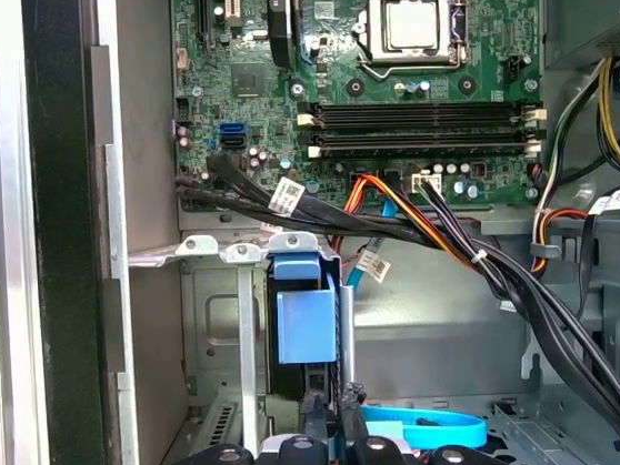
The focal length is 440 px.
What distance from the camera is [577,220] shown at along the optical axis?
0.846 feet

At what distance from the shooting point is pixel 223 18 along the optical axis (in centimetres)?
28.9

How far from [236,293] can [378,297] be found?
0.337 ft

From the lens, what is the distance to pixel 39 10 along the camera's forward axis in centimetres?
13.6

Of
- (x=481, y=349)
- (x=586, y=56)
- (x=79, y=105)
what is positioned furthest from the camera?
(x=481, y=349)

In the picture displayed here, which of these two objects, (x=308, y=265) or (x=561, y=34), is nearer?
(x=308, y=265)

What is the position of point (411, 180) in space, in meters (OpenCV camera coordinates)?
(0.064, -0.033, 0.279)

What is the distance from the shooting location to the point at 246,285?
161mm

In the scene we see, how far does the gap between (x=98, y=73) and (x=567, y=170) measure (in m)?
0.301

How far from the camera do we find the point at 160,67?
0.268m

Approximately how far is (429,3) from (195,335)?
278 millimetres

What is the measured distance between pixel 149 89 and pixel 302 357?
17.5cm

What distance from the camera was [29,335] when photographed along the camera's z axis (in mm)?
314

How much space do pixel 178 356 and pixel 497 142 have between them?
255 mm

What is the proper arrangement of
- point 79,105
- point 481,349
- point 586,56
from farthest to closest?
point 481,349, point 586,56, point 79,105

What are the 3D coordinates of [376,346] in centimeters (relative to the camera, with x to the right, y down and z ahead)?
(4.8, 8.4, 32.0)

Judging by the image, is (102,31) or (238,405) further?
(238,405)

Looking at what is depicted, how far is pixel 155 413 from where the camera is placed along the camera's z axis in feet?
0.756

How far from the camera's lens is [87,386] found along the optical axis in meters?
0.141

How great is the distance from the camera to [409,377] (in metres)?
0.322

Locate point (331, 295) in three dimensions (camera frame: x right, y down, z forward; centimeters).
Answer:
(0.8, 2.3, 15.9)

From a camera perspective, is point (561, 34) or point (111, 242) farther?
point (561, 34)

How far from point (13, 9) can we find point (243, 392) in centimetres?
31.8
